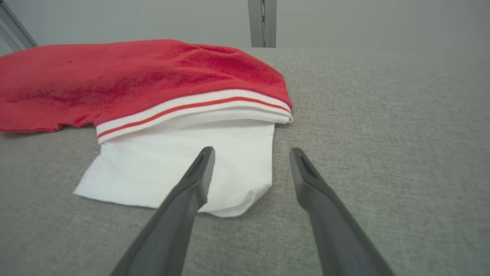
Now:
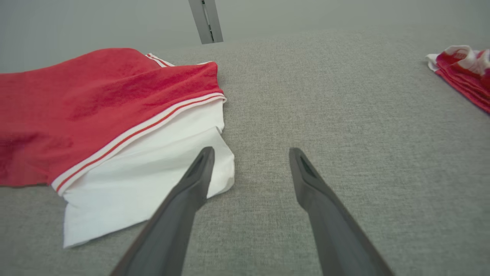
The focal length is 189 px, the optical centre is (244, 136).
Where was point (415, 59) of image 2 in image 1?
out of view
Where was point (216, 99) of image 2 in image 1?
hidden
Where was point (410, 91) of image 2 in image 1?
out of view
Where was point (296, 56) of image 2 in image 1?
[406, 94]
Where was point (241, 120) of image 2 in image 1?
hidden
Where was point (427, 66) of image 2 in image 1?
out of view
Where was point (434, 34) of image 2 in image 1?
out of view
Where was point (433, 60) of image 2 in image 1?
out of view
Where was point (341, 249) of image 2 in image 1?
on the gripper
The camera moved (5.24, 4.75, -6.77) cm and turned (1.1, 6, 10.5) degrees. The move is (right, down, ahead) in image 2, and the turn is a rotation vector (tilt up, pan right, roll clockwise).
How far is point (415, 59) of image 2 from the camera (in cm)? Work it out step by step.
Match in image 1: out of view, so can't triangulate
Estimated depth ≈ 21.5 cm
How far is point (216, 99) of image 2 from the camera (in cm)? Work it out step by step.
Match in image 1: hidden, so can't triangulate
Estimated depth ≈ 19.2 cm
